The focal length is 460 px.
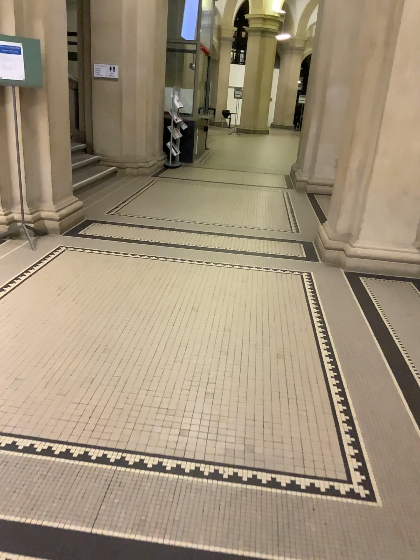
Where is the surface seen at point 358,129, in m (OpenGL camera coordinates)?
(1.37, 1.32, -4.23)

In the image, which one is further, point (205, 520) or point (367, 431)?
point (367, 431)

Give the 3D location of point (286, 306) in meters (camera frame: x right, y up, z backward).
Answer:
(0.59, -0.25, -3.53)

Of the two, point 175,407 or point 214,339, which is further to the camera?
point 214,339

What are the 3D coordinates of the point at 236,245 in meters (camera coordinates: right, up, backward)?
(0.28, 0.30, -4.86)

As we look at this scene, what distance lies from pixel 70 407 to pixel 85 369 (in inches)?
13.1

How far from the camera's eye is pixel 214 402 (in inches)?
93.7

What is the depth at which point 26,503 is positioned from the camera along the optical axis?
1.71 meters

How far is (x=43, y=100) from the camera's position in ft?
14.6

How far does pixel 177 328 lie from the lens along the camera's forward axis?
311 cm

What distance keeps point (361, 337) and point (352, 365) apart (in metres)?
0.42

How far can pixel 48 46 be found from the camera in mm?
4270

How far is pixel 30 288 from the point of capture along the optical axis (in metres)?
3.50

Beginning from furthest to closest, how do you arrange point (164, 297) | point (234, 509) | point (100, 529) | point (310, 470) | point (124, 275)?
point (124, 275), point (164, 297), point (310, 470), point (234, 509), point (100, 529)

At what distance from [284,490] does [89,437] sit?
34.3 inches

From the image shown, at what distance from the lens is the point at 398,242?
173 inches

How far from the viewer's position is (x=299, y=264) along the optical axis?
446cm

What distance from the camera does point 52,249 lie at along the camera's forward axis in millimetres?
4391

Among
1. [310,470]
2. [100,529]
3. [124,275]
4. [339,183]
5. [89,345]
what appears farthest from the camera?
[339,183]

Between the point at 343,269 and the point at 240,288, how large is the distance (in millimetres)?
1229

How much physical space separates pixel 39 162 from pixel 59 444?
3385mm

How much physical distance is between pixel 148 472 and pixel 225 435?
0.41m

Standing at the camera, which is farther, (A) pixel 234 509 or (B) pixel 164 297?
(B) pixel 164 297
